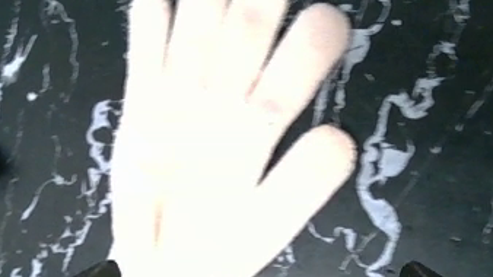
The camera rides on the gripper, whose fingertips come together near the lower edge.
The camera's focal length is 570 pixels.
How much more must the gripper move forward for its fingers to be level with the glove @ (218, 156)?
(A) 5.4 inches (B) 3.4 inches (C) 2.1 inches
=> (A) 5.4 inches
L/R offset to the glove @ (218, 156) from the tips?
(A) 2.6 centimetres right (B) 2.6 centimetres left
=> (B) 2.6 centimetres left
